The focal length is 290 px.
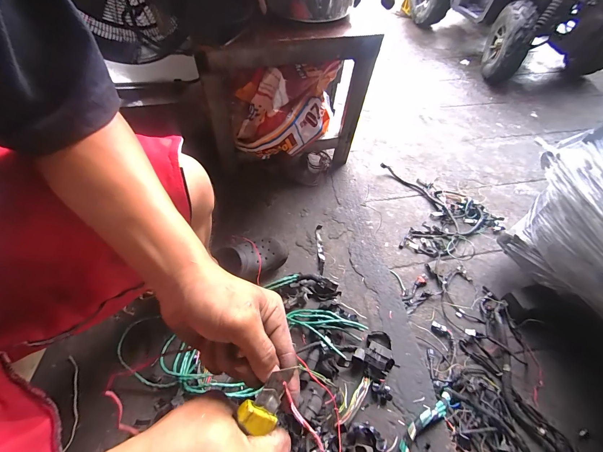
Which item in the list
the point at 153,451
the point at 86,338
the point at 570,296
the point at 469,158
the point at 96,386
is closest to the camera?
the point at 153,451

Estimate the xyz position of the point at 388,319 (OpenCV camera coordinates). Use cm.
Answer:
(23.8, 25.5, 79.5)

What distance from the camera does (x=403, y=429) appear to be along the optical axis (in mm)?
663

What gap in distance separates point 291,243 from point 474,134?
1.749 meters

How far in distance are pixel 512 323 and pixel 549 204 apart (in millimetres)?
475

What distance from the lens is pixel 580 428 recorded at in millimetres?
930

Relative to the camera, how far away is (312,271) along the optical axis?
33.66 inches

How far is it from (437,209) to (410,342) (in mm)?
939

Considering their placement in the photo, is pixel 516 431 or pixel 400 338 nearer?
pixel 400 338

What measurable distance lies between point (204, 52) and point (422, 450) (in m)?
0.997

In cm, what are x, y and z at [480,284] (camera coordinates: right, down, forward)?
(77.1, 25.0, 124.8)

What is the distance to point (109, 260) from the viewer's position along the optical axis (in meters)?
0.316

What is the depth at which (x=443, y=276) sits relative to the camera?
4.160ft

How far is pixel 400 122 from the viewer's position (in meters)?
2.088

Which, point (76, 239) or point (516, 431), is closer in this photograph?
point (76, 239)

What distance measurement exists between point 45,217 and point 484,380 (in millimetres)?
1246

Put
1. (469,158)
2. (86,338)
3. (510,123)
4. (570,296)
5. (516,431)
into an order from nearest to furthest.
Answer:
(86,338), (516,431), (570,296), (469,158), (510,123)

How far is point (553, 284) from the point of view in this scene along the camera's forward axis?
104.1 centimetres

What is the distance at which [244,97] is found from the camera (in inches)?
31.17

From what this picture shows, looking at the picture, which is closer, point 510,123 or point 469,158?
point 469,158

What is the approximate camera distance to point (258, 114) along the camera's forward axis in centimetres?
80.3

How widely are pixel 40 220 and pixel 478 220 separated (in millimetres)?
1636

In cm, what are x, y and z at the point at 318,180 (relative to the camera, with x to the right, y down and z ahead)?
(6.1, -16.5, 104.0)
